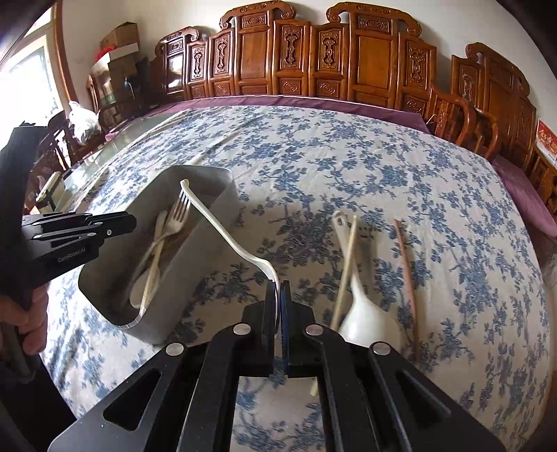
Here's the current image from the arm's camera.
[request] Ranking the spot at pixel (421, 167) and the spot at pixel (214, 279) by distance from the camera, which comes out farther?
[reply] the spot at pixel (421, 167)
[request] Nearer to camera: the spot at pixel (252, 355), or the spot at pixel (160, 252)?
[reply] the spot at pixel (252, 355)
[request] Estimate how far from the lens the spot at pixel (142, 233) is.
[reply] 24.9 cm
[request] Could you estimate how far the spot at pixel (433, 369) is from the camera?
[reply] 12.8 cm
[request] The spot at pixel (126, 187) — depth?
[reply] 35.2 cm
